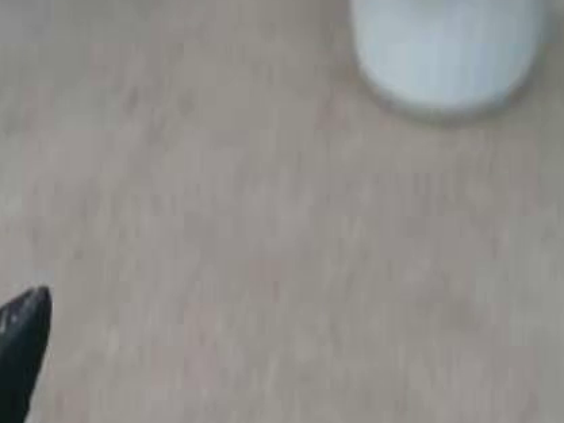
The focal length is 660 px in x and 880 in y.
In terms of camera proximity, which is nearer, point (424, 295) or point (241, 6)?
point (424, 295)

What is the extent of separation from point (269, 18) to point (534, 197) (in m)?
0.38

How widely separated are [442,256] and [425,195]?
62 millimetres

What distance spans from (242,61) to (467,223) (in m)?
0.32

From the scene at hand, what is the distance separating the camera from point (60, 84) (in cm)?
80.5

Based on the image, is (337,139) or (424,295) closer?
(424,295)

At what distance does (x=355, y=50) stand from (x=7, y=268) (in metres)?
0.42

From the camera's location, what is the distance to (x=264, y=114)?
73.1 centimetres

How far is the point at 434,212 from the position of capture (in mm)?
619

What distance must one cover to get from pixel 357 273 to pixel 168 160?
23.3cm

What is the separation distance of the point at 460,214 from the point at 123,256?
1.024 ft

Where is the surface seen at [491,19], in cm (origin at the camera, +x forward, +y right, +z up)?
(63.8, 19.2, 13.0)

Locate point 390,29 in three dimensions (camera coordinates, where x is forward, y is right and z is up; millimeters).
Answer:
(674, 105, 131)

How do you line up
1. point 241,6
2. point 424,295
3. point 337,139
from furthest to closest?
point 241,6 → point 337,139 → point 424,295

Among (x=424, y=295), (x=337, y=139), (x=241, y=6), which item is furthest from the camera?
(x=241, y=6)

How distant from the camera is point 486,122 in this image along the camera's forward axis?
69.0 cm

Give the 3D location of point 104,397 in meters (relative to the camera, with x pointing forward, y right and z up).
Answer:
(0.521, -0.144, -0.114)

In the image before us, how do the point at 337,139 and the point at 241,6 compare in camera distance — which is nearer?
the point at 337,139

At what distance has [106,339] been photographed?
557 millimetres

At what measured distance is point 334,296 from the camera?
56.7 cm

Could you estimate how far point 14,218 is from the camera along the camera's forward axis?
664mm

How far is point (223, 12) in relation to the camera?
867mm

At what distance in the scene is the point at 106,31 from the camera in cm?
86.7
